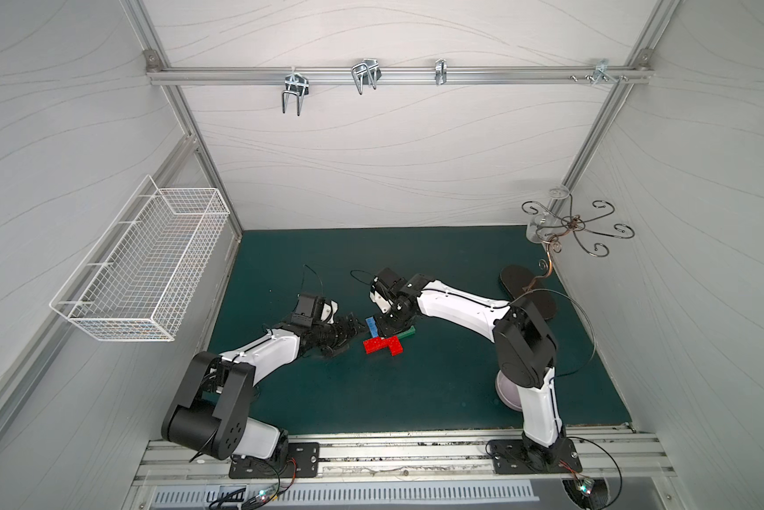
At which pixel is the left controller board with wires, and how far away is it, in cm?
(221, 504), 69.5 cm
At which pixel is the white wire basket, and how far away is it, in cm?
(142, 276), 70.3 cm
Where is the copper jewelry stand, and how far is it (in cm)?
(533, 293), 104.0 cm
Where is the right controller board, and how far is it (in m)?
(591, 495), 0.736 m
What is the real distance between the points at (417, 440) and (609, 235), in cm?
68.2
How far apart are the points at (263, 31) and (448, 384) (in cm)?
100.1
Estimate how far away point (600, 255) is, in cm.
72.5
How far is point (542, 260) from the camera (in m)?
0.948
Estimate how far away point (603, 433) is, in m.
0.817
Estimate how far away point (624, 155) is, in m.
0.893
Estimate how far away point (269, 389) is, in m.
0.852
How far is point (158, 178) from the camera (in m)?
0.799
